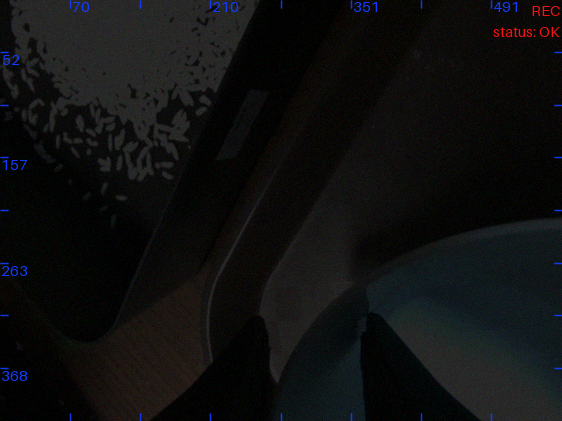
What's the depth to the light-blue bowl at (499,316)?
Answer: Maybe 9.7 centimetres.
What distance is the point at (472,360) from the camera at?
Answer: Roughly 10.5 centimetres from the viewpoint.
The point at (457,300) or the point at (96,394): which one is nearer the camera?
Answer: I'd say the point at (457,300).
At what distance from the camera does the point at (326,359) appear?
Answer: The depth is 9.6 centimetres.
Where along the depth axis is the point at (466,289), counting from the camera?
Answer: I'd say 9.8 centimetres.
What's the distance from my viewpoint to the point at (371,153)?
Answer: The depth is 11.0 centimetres.
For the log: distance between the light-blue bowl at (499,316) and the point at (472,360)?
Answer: Somewhere around 1.7 centimetres.
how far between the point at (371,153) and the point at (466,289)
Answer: Close to 4.6 centimetres.
